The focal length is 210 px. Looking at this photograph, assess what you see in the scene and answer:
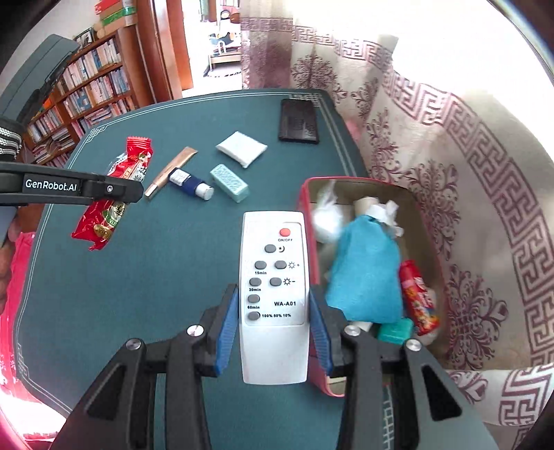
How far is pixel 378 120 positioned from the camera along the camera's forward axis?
267mm

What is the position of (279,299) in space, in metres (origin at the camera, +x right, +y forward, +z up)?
(0.004, 0.115, -0.035)

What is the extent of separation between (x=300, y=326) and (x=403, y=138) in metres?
0.261

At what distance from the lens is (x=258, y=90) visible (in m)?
0.445

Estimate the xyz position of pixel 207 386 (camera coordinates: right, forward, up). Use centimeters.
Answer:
(-7.0, 18.3, -16.3)

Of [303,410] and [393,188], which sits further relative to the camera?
[393,188]

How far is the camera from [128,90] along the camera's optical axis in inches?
37.71

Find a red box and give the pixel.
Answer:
(307,221)

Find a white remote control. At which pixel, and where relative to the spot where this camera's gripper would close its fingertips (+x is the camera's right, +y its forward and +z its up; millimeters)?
[273, 294], offset (-1, -13, 4)

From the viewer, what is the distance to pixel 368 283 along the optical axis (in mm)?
188

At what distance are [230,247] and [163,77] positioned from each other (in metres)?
1.620

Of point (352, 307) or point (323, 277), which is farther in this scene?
point (323, 277)

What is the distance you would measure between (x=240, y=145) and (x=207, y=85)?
268.4 centimetres

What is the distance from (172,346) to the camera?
0.210 feet

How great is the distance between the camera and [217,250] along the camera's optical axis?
25.9cm

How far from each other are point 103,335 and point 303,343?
0.886ft

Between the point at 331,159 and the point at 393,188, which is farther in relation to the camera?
the point at 331,159

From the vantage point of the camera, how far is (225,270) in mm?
248

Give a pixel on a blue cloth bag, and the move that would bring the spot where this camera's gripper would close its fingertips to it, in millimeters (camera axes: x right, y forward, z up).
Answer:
[364, 270], offset (87, 62, 4)

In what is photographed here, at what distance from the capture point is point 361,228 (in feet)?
0.685
